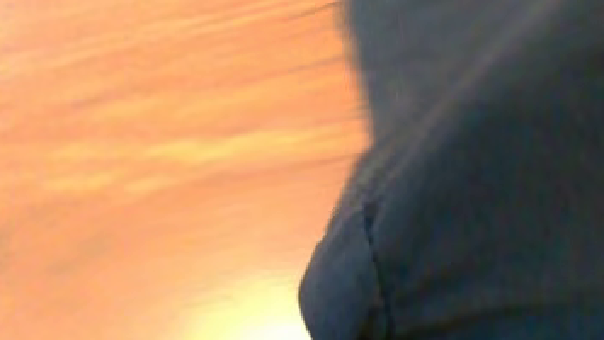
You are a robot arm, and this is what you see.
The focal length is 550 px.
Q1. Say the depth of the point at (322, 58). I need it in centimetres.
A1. roughly 28.0 centimetres

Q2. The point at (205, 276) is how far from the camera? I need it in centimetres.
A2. roughly 28.9 centimetres

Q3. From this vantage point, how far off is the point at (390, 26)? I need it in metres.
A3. roughly 0.268 metres

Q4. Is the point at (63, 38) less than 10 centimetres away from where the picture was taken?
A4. no

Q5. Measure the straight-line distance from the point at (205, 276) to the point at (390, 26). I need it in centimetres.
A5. roughly 15.7 centimetres

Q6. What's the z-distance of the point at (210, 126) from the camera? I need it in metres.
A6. roughly 0.295 metres

